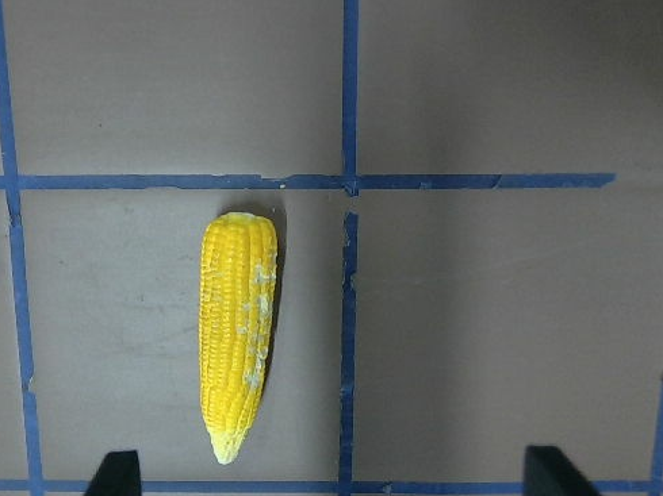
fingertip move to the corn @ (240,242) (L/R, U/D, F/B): left by 3.7 centimetres, then up by 2.9 centimetres, then forward by 25.0 centimetres
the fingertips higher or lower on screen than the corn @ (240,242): lower
